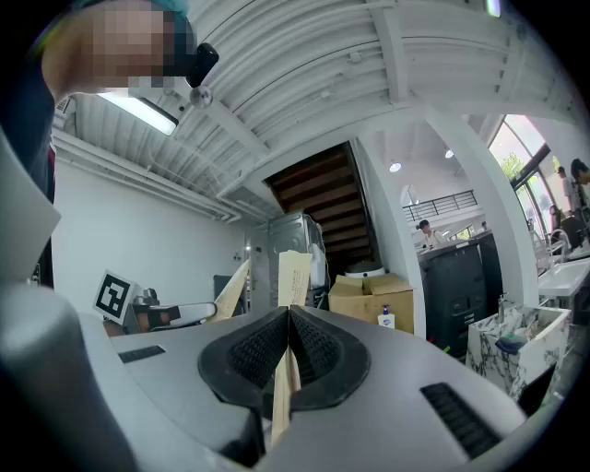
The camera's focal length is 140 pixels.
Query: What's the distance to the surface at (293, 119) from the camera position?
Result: 1278 mm
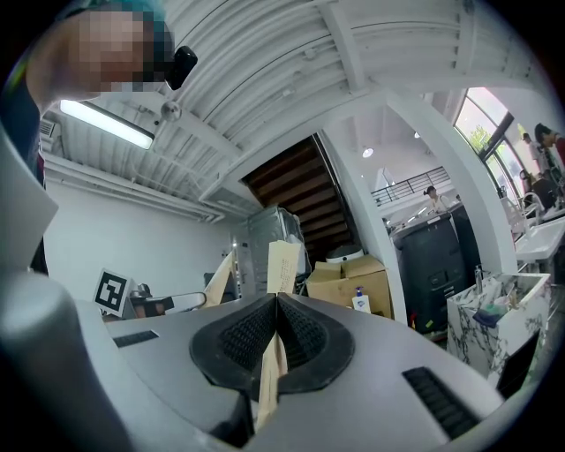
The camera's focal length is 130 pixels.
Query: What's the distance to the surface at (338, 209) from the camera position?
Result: 2185 mm
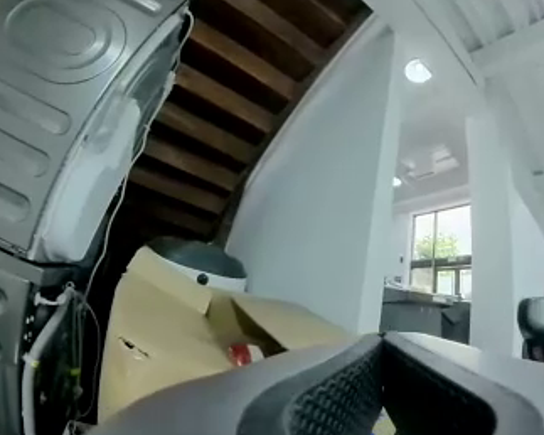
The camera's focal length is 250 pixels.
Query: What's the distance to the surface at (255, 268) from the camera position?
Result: 1543 mm
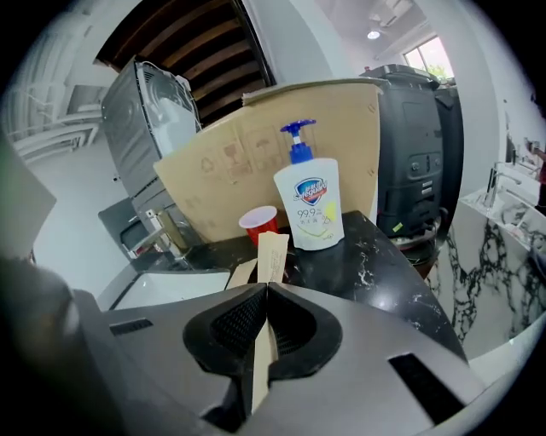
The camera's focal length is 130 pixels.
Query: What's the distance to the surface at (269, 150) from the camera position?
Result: 206 mm
